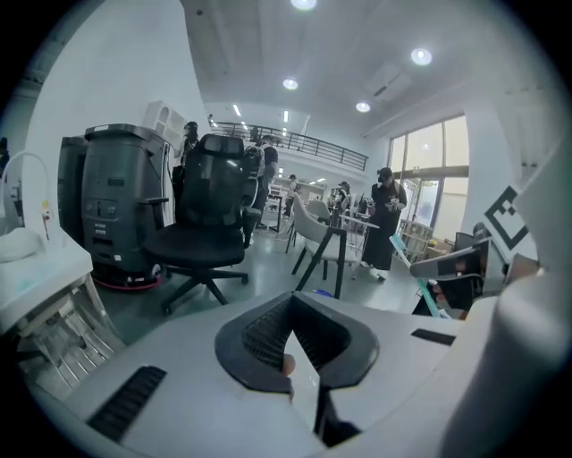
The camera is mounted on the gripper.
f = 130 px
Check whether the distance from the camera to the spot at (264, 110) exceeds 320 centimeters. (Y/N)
Y
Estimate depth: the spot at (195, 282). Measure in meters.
It's roughly 0.712 meters from the lens.
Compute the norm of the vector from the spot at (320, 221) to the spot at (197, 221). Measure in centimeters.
Roughly 101.5 centimeters in a straight line.
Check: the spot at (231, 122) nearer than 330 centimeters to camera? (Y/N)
N
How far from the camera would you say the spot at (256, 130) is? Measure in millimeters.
Around 4986 millimeters.
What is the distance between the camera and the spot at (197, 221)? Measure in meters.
0.844 meters or so.
